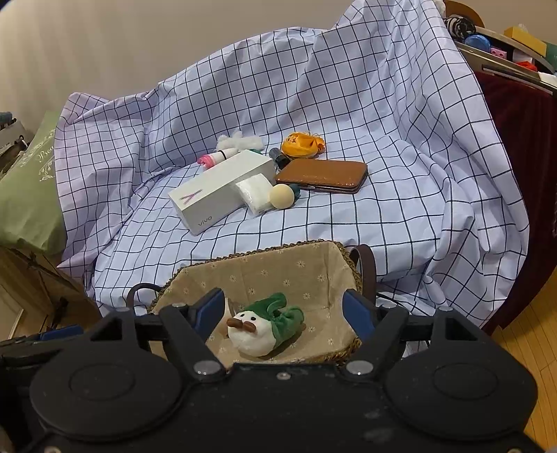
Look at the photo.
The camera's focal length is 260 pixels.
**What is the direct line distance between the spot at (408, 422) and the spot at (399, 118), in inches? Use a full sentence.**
Going straight from the spot at (408, 422) to the spot at (399, 118) covers 20.4 inches.

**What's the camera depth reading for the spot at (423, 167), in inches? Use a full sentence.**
Relative to the camera, the spot at (423, 167) sits at a depth of 14.0 inches.

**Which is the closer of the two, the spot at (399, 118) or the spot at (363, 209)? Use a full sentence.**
Looking at the spot at (399, 118) and the spot at (363, 209), the camera sits closer to the spot at (363, 209).

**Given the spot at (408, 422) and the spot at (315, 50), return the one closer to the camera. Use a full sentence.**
Of the spot at (315, 50) and the spot at (408, 422), the one nearer the lens is the spot at (408, 422).

